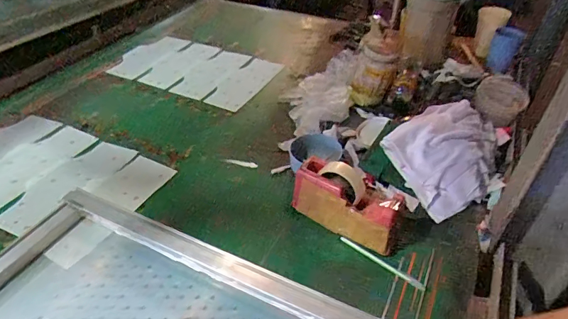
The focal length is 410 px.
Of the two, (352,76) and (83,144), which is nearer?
(83,144)

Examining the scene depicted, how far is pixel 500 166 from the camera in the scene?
891mm

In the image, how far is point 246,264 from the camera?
26.29 inches

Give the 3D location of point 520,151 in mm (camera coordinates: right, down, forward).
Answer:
(534, -18, 929)

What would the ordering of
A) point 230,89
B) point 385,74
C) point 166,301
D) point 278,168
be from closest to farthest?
point 166,301
point 278,168
point 385,74
point 230,89

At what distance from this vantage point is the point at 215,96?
107.9cm

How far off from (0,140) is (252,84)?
0.61 meters

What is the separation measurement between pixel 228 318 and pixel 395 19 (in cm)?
105.9

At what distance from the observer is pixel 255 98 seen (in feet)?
3.54

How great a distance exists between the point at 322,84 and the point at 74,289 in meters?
0.68

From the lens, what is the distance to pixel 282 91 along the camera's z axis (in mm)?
1090

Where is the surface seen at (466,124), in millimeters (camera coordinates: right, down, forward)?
(388, -75, 876)

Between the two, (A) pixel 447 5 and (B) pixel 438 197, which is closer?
(B) pixel 438 197

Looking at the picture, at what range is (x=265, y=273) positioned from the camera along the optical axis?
65.5 centimetres

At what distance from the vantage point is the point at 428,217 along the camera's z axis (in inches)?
30.65

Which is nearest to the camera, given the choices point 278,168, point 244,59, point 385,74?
point 278,168

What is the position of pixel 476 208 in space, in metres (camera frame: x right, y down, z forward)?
(0.375, 0.096, 0.798)

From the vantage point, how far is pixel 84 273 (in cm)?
68.0

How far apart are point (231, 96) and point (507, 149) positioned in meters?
0.67

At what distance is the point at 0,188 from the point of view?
822 millimetres

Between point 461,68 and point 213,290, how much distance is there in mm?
849

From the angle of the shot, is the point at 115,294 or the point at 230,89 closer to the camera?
the point at 115,294

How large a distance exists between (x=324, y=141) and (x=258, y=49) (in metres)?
0.68
